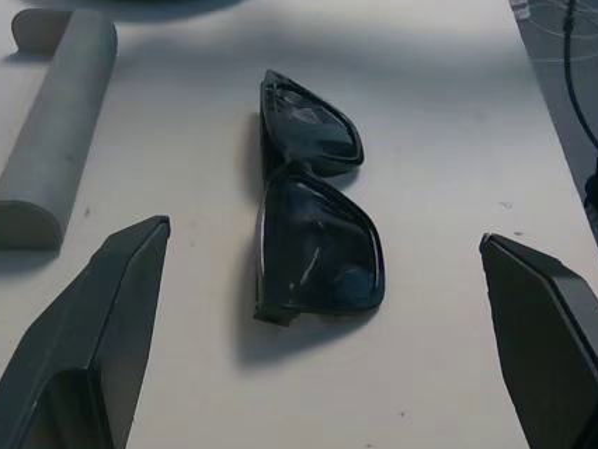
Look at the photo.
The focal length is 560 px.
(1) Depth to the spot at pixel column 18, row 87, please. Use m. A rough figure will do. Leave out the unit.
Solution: 0.29
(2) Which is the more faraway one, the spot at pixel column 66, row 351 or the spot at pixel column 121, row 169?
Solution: spot at pixel column 121, row 169
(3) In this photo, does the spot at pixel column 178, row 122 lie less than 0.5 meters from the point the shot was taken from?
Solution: Yes
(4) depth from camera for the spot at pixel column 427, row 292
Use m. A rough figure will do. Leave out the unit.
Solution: 0.22
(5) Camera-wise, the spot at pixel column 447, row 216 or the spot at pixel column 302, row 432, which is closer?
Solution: spot at pixel column 302, row 432
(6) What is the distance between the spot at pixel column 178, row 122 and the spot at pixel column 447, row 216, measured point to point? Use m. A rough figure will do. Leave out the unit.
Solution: 0.14
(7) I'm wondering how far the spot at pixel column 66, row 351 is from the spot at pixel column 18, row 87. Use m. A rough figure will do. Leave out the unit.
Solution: 0.26
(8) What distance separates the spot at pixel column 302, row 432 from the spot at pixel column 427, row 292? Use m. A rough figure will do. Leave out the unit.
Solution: 0.08
